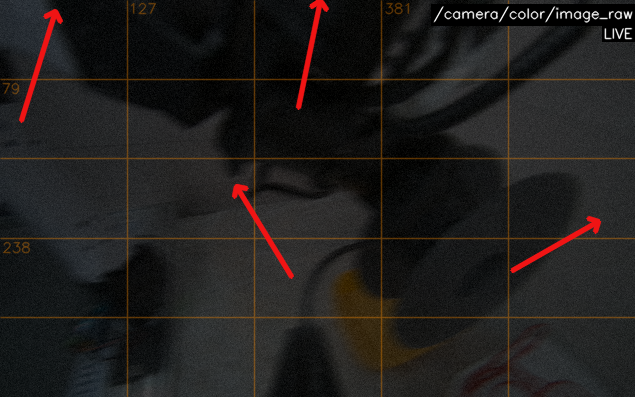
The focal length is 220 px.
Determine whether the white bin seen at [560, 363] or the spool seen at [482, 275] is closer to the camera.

the spool

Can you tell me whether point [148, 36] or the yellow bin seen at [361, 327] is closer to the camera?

point [148, 36]

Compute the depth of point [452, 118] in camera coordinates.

approx. 4 inches

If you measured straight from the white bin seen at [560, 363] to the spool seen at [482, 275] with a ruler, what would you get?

approx. 14 inches

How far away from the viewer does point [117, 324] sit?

approx. 14 inches

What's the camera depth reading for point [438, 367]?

approx. 15 inches

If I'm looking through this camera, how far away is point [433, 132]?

approx. 4 inches

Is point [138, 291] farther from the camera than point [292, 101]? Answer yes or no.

yes

